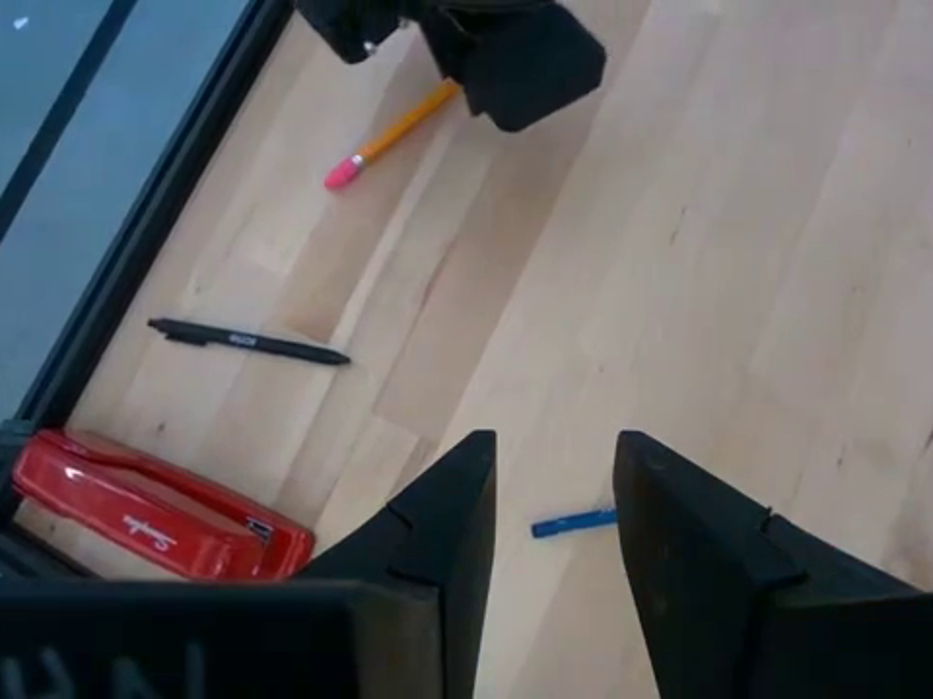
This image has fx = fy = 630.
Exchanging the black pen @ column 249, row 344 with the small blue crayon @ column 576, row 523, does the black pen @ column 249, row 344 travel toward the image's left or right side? Right
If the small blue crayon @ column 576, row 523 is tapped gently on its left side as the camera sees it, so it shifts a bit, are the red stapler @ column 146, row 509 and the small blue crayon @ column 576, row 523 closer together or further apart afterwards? Further apart
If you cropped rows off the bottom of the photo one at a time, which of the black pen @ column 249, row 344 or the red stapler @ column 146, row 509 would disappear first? The red stapler
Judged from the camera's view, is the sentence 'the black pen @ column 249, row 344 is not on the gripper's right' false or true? True
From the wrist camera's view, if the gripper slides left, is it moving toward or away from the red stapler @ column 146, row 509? Toward
